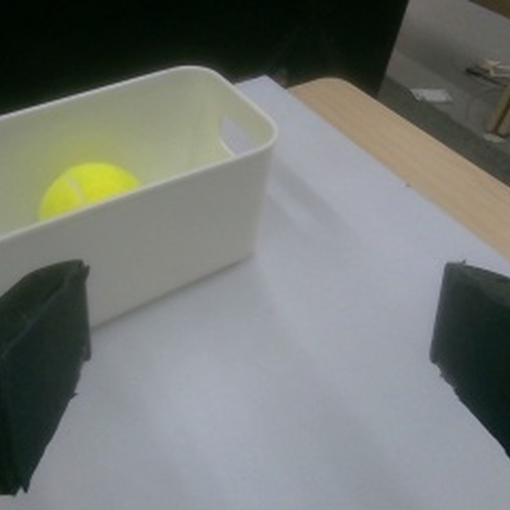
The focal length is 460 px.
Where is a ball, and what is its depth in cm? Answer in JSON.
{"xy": [86, 188], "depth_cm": 27.2}
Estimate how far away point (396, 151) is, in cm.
43.5
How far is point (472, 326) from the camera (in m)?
0.085
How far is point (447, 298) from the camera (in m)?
0.092
